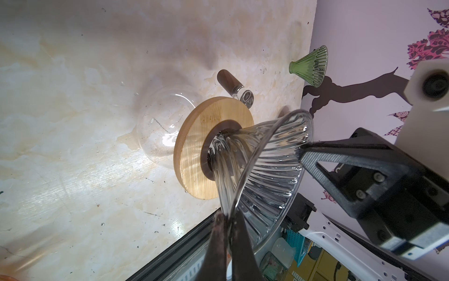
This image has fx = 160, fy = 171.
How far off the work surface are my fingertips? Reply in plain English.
The drop is 0.176 meters.
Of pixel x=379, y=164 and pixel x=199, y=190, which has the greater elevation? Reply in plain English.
It's pixel x=379, y=164.
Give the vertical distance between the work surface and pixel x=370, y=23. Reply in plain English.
It's 0.136 meters up.
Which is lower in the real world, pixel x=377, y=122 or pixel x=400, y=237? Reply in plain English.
Pixel x=377, y=122 is lower.
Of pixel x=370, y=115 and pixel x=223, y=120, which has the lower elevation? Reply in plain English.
Pixel x=223, y=120 is lower.
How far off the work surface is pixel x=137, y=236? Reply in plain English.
It's 0.000 meters up.
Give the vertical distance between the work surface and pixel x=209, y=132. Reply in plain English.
It's 0.122 meters up.
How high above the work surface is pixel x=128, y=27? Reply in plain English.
Its height is 0.000 meters.
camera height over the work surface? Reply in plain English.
It's 0.226 meters up.
